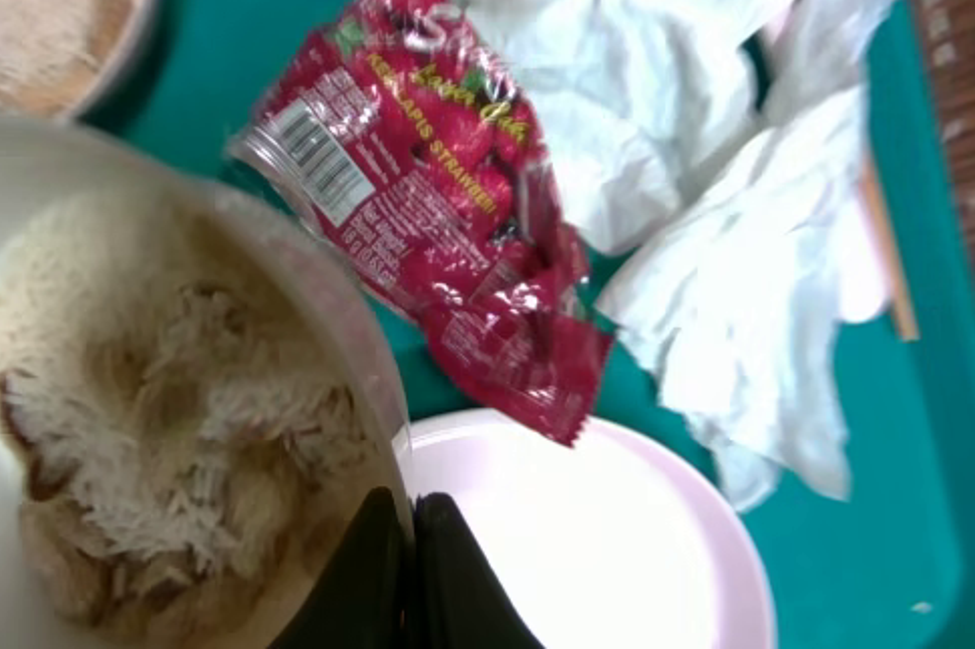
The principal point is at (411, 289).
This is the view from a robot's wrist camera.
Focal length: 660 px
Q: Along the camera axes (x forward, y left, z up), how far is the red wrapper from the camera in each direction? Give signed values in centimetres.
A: (17.7, 0.4, 4.1)
